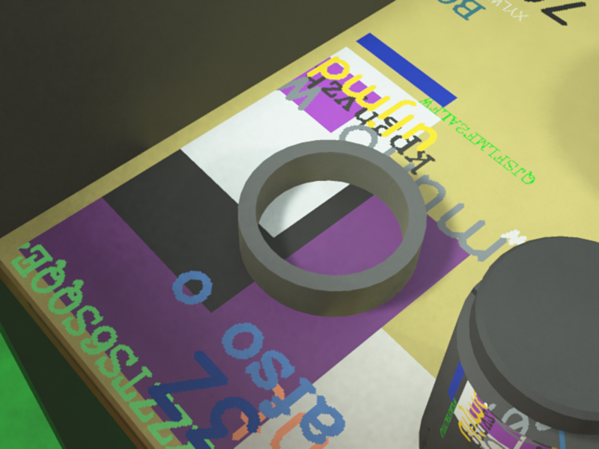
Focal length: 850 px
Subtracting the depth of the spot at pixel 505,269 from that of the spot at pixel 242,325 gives 0.12m.
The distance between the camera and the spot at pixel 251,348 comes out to 0.40m.
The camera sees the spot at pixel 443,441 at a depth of 0.33m.
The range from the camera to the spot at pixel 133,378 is 0.39m.
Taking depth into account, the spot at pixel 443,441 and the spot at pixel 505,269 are 0.08m apart.
